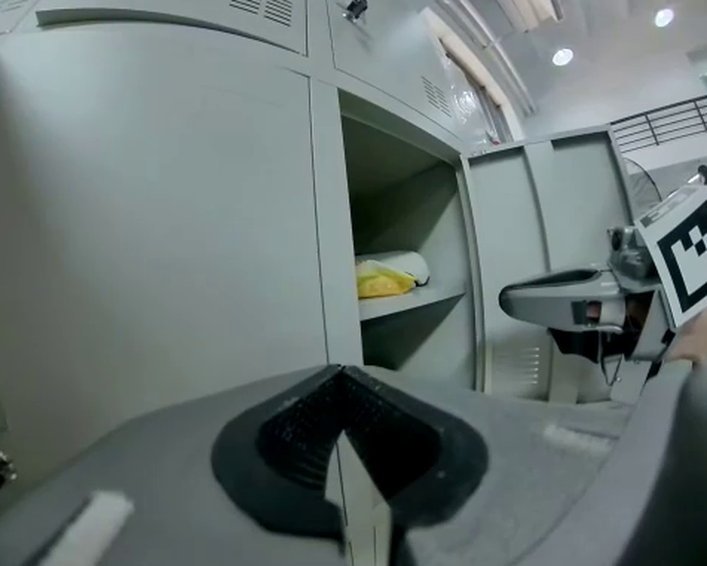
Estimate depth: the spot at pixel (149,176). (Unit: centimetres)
8.2
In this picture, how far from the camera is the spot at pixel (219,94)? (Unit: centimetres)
10.1
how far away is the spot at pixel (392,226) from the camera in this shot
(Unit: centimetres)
51.2
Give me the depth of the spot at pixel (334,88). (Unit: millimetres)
162
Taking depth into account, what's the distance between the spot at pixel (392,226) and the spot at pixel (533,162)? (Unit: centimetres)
31.5
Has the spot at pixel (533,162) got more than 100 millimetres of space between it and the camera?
Yes.
